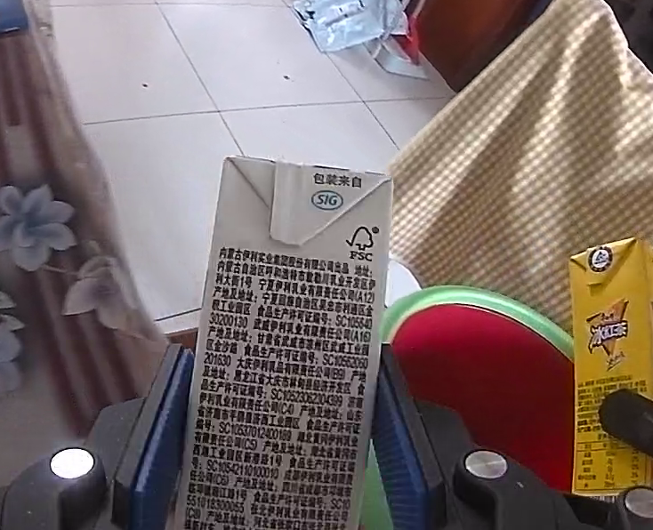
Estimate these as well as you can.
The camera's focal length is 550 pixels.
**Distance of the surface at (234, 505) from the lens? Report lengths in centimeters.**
Maybe 10.1cm.

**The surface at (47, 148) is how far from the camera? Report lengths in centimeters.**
About 34.4cm from the camera.

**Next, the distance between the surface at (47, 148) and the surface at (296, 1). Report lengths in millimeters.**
About 2099mm.

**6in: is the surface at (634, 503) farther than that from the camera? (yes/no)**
no

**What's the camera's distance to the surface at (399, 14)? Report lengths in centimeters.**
That's 201.5cm.

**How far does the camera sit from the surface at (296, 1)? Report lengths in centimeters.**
Maybe 216.0cm.

